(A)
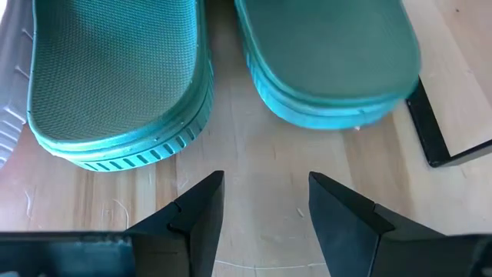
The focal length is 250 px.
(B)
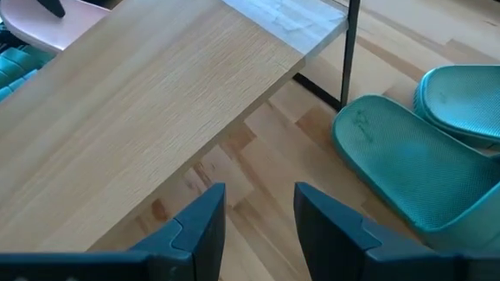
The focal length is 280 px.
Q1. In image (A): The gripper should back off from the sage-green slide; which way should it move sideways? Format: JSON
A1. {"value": "right"}

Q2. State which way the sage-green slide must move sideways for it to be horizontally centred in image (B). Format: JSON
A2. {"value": "left"}

